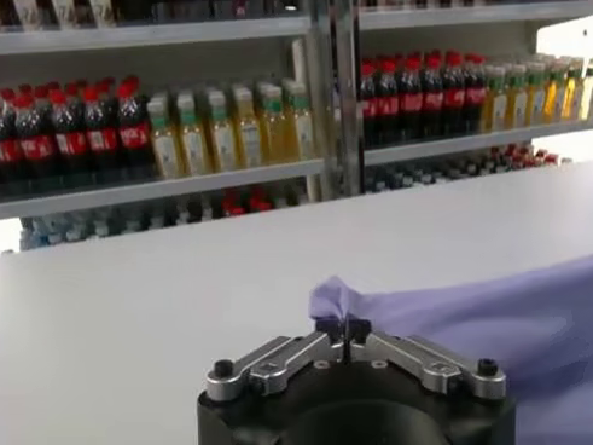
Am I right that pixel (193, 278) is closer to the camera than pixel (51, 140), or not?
yep

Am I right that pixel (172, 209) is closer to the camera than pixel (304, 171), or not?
nope

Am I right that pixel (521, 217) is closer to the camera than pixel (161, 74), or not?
yep

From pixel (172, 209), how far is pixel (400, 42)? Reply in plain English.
Best guess: 38.1 inches.

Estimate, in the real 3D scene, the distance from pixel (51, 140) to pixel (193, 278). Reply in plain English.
Somewhere around 30.3 inches.

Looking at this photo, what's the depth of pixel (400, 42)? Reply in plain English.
Depth: 54.8 inches.

